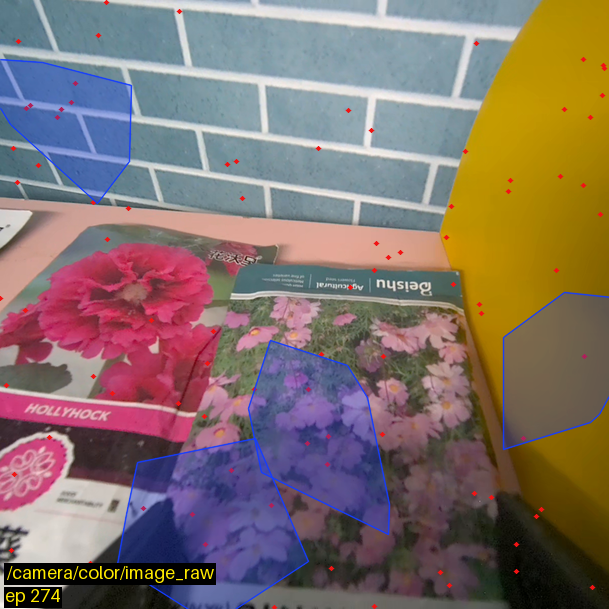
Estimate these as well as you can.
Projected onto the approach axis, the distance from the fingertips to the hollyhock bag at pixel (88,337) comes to 65 mm.
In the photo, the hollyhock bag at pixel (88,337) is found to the left of the gripper.
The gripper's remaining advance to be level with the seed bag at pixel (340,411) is 31 mm.
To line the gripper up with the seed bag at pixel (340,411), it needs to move 4 mm to the right.
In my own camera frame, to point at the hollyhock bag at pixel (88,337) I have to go up.
